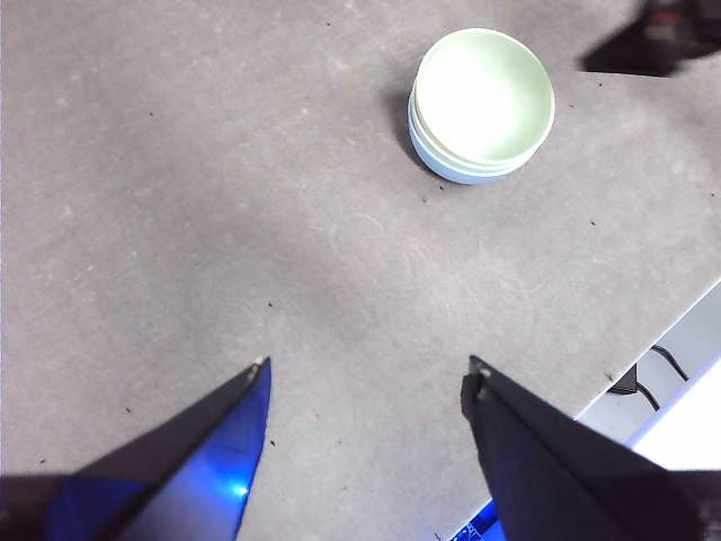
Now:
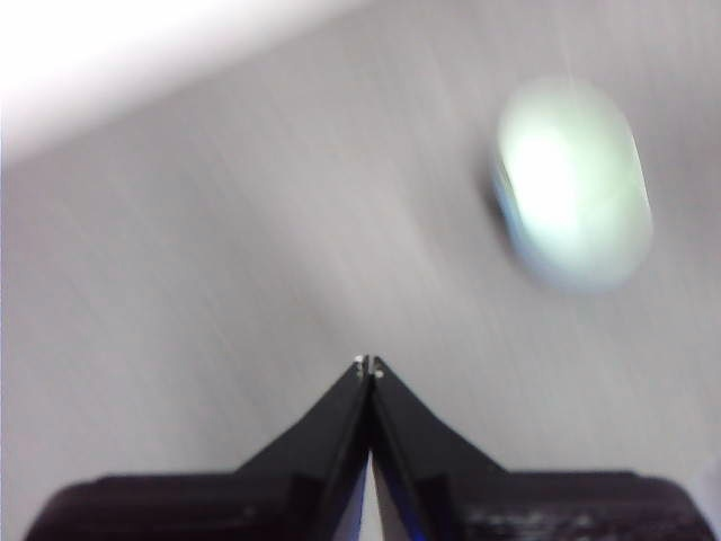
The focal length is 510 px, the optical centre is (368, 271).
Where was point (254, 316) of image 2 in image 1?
[134, 249]
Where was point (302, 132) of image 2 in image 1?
[183, 29]
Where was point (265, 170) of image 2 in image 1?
[139, 76]
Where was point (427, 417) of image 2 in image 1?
on the gripper
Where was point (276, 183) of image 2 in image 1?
[154, 91]
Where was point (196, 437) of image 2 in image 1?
[74, 389]
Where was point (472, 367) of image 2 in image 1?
[380, 296]
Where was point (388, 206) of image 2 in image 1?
[287, 121]
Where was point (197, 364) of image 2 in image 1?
[69, 307]
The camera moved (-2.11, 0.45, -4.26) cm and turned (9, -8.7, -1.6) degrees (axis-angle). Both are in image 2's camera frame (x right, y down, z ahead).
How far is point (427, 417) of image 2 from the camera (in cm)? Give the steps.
In image 1: it moves with the camera, so can't triangulate
Estimated depth ~ 9.7 cm
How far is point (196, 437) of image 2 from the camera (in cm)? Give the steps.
In image 1: (74, 389)
Lens distortion: small
Corrected for the turn = (74, 389) rotated by (-9, 8.7, 1.6) degrees = (155, 458)
Disparity in x = 155 - 196 = -41 px
Pixels from centre = 155 - 368 = -213 px
Depth = (focal length * move right - pixels from centre * move ahead) / disparity = (510 * (-2.11) - (-213) * (-4.26)) / (-41) = (-1076.1 - 907.38) / (-41) = -1983.48 / (-41) = 48.4 cm
